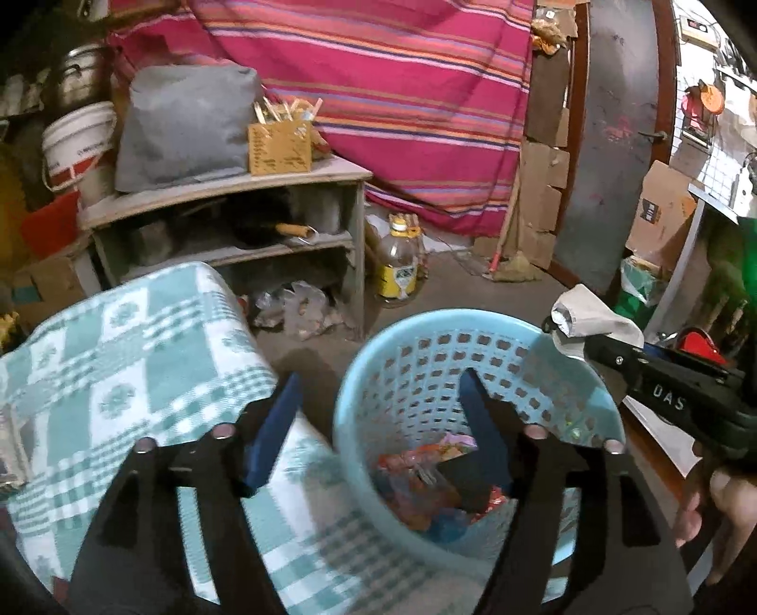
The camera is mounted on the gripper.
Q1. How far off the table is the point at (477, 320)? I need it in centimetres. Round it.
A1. 0

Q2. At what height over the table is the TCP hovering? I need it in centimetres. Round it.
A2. 8

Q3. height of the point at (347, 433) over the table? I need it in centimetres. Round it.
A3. 2

